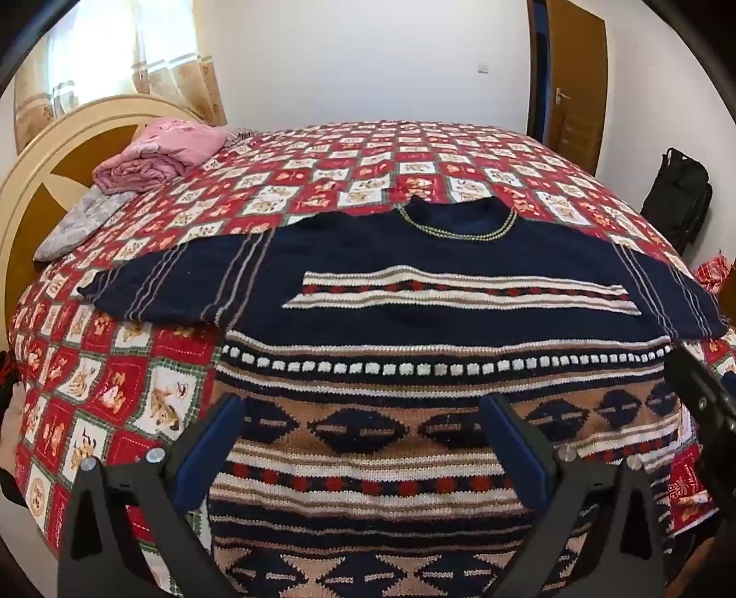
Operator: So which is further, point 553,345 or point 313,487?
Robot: point 553,345
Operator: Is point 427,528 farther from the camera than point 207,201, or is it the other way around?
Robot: point 207,201
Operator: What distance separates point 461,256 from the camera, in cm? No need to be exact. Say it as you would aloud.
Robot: twenty-eight centimetres
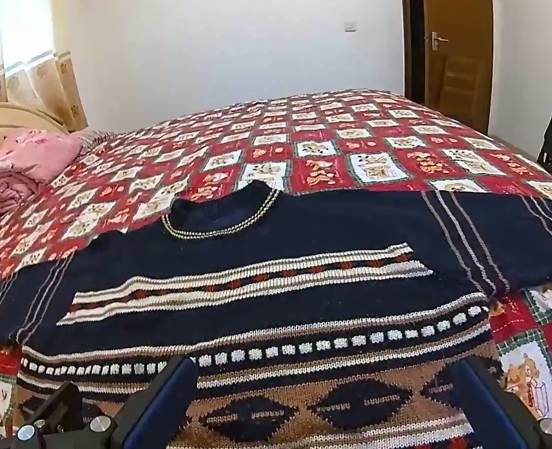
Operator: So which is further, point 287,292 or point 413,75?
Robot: point 413,75
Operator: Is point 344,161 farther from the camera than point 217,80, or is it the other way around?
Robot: point 217,80
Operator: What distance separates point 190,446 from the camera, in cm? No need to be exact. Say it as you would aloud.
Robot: seventeen centimetres
